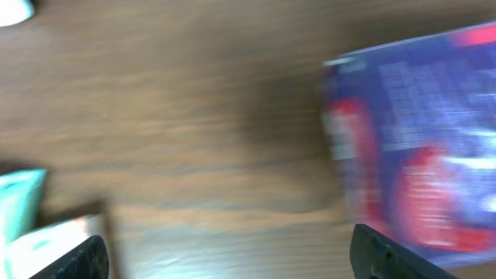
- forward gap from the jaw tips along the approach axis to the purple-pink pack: 0.080 metres.
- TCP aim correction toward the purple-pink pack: 0.106 metres to the right; 0.025 metres up.
